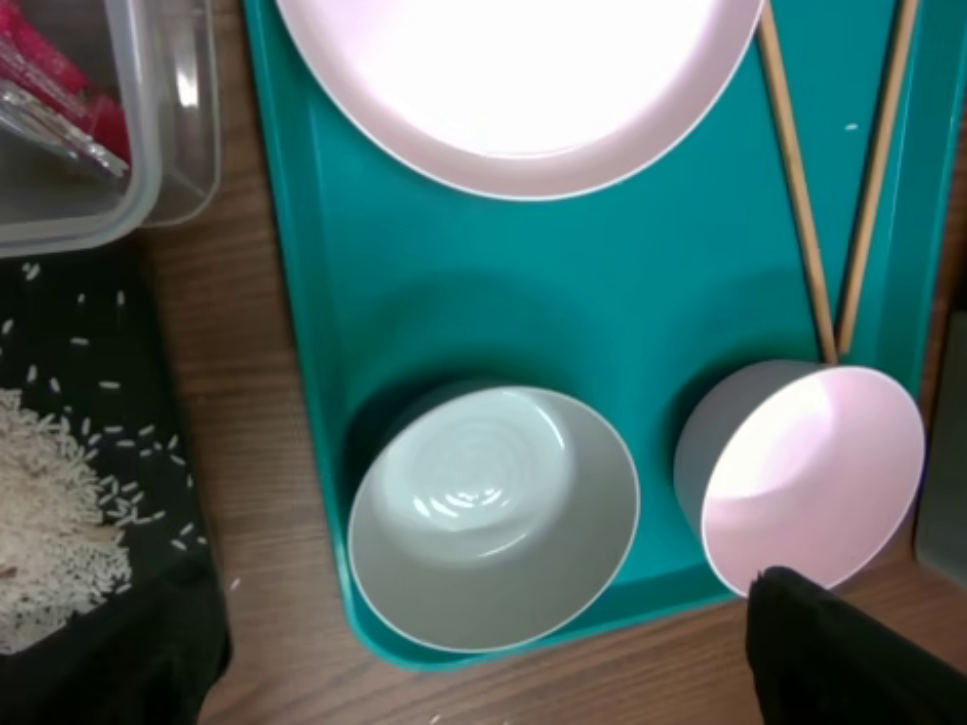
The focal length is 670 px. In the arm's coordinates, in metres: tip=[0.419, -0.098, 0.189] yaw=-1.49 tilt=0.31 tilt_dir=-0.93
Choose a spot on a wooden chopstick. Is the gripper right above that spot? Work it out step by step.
Wooden chopstick: at (904, 48)
Going straight down, the gripper lands at: (362, 307)
Gap right in the picture ≈ 0.239 m
Gap up in the picture ≈ 0.108 m
Picture right, in the arm's axes = (cos(yaw), sin(yaw)) = (cos(-1.49), sin(-1.49)) = (0.081, -0.997)
Picture up, in the arm's axes = (-sin(yaw), cos(yaw)) = (0.997, 0.081)
Move = gap right * picture right + gap up * picture up = 0.239 * (0.081, -0.997) + 0.108 * (0.997, 0.081) = (0.127, -0.230) m
Goal = tip + move = (0.419, -0.098) + (0.127, -0.230) = (0.546, -0.328) m
Distance to move = sqrt(0.127^2 + (-0.230)^2) = 0.263 m
Lined up (within 0.02 m)? 0.263 >= 0.02, so no
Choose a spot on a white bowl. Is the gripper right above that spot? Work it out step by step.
White bowl: at (493, 518)
Going straight down, the gripper lands at: (362, 307)
Gap right in the picture ≈ 0.057 m
Gap up in the picture ≈ -0.105 m
Picture right, in the arm's axes = (cos(yaw), sin(yaw)) = (cos(-1.49), sin(-1.49)) = (0.081, -0.997)
Picture up, in the arm's axes = (-sin(yaw), cos(yaw)) = (0.997, 0.081)
Move = gap right * picture right + gap up * picture up = 0.057 * (0.081, -0.997) + (-0.105) * (0.997, 0.081) = (-0.100, -0.065) m
Goal = tip + move = (0.419, -0.098) + (-0.100, -0.065) = (0.319, -0.163) m
Distance to move = sqrt((-0.100)^2 + (-0.065)^2) = 0.119 m
Lined up (within 0.02 m)? 0.119 >= 0.02, so no
